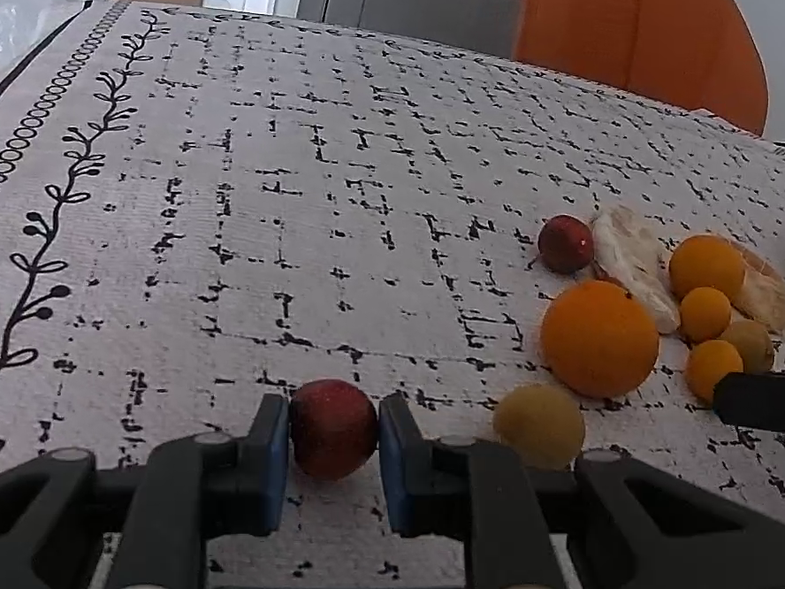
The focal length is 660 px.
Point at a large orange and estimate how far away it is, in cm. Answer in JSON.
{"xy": [600, 338], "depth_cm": 20.5}
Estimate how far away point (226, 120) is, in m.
0.33
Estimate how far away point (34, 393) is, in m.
0.17
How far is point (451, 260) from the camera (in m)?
0.27
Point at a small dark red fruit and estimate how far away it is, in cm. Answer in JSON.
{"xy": [332, 431], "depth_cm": 14.3}
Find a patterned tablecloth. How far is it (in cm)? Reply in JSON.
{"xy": [185, 232], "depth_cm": 24.1}
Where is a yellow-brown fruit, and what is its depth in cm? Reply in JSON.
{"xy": [538, 424], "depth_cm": 17.8}
